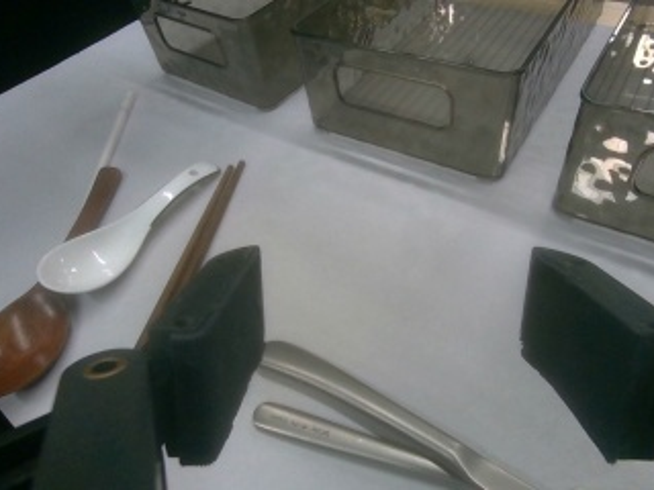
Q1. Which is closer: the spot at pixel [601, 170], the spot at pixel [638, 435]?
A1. The spot at pixel [638, 435], I think.

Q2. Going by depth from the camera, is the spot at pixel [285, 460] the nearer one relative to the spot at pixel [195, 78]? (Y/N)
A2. Y

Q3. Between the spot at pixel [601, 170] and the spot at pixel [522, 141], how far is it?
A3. The distance is about 0.081 metres.

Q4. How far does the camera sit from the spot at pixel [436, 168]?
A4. It's about 0.297 metres away.

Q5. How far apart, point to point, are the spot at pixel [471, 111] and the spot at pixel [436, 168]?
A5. About 0.054 metres.

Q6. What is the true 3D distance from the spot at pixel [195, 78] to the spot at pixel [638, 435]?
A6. The distance is about 0.423 metres.

